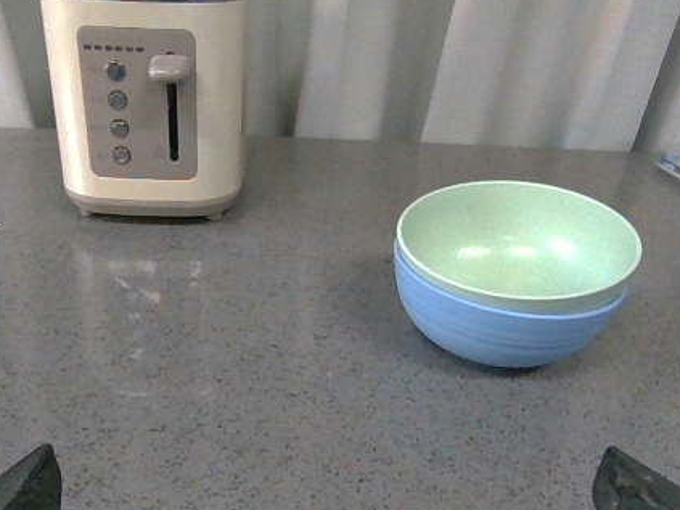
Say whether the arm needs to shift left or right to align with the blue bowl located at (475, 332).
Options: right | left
right

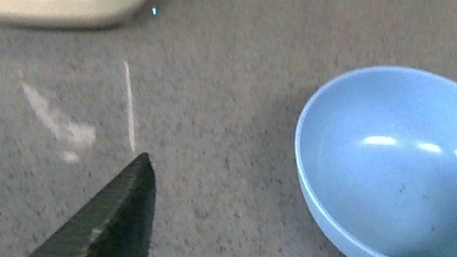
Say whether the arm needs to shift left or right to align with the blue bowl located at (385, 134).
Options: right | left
right

